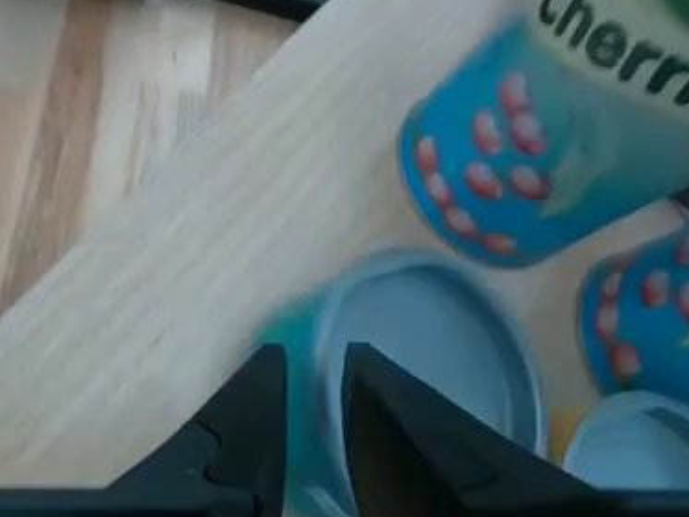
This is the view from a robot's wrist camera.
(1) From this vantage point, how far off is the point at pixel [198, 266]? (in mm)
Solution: 142
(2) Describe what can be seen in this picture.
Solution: Several blue, round containers lie or stand on a pale wooden surface, and some are decorated with small red fruit-like shapes. A striped, browner wooden surface shows in the upper left corner. Two dark gripper fingers reach in from the bottom edge.
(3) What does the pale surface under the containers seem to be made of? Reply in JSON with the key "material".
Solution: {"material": "wood"}
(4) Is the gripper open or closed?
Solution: Open, at least partly
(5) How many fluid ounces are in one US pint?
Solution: 16 fluid ounces
